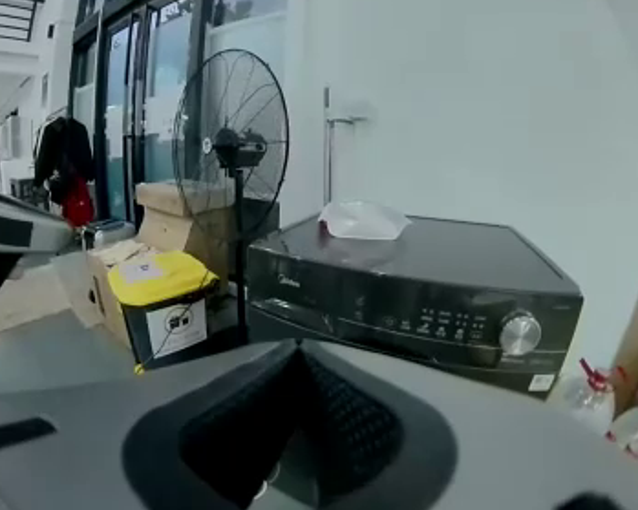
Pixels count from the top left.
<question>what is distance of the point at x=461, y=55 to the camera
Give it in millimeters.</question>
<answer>It's roughly 866 millimeters from the lens.</answer>
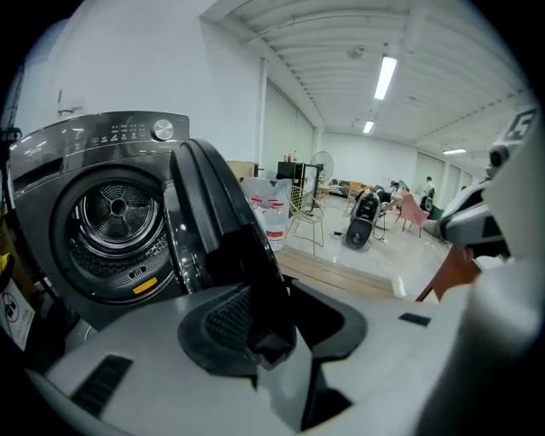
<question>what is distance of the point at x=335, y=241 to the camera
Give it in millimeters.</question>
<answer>It's roughly 1850 millimeters from the lens.</answer>
